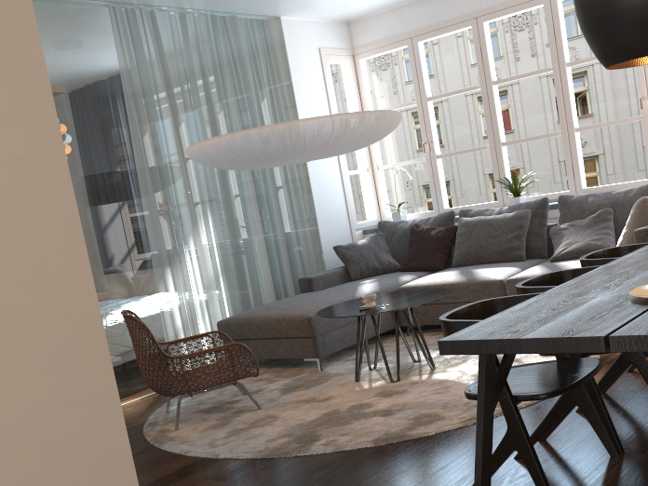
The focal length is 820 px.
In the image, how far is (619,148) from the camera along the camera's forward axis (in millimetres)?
59541

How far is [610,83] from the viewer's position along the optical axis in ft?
196

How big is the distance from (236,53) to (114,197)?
1787 millimetres

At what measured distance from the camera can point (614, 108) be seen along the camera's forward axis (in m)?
59.6

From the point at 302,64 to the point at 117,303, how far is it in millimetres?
2931

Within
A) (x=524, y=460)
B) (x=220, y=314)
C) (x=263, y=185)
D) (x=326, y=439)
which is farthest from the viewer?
(x=263, y=185)

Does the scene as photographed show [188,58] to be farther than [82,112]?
Yes

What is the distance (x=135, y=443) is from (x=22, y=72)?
3994 millimetres

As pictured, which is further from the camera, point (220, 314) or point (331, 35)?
point (331, 35)

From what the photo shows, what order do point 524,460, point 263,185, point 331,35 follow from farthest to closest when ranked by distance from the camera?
point 331,35, point 263,185, point 524,460

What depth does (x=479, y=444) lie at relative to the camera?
255cm

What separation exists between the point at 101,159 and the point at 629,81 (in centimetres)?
5871

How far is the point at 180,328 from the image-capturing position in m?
6.22

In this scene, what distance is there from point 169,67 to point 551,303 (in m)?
4.39

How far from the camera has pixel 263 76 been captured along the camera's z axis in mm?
7183

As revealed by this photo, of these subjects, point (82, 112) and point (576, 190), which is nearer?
point (82, 112)

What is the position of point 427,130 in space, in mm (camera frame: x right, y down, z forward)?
(968, -1038, 7714)

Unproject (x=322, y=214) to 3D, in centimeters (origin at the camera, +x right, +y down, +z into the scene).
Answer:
(-1, -25, 757)

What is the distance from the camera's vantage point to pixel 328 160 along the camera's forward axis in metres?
7.70

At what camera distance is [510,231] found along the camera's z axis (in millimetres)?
6401

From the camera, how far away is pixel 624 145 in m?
59.3

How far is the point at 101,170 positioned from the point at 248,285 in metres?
1.54

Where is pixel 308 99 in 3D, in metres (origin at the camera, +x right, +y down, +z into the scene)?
(-0.13, -1.29, 7.58)
